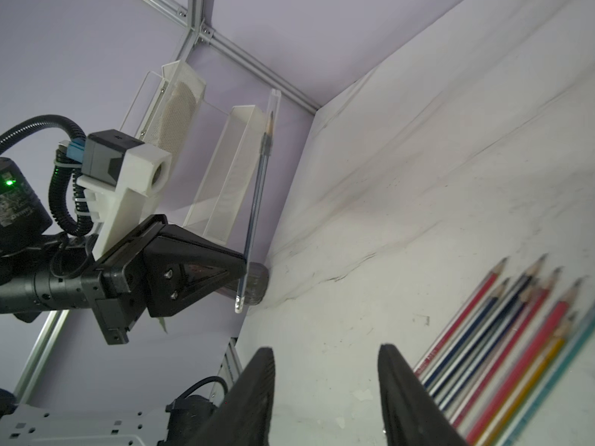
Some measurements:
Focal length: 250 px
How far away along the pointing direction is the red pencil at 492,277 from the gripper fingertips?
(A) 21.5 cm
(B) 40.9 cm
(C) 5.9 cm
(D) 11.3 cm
D
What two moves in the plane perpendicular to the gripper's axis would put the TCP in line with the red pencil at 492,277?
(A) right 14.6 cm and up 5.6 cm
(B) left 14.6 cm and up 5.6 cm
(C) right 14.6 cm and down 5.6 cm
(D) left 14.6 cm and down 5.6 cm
C
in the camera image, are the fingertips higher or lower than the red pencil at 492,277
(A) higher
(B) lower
B
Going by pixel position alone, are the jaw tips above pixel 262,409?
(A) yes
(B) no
A
